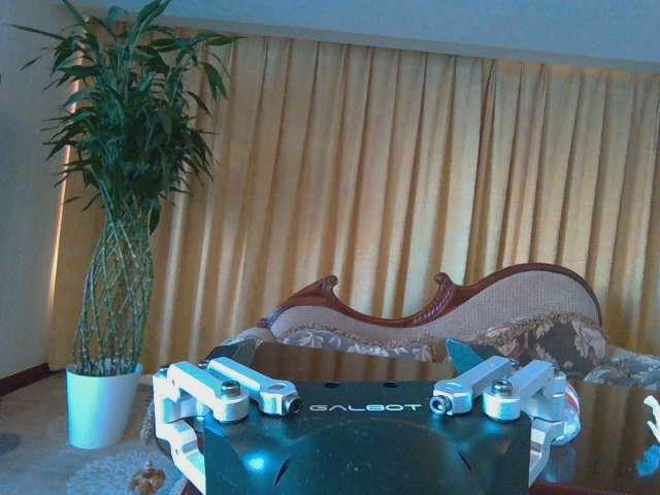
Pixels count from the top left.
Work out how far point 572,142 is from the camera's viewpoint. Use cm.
259.3 cm.

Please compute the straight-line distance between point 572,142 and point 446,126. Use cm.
83.0 cm.

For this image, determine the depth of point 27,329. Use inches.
96.4 in.

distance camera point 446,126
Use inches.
101.4 in.

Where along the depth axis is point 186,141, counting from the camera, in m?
1.959 m.

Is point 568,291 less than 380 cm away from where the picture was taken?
Yes.

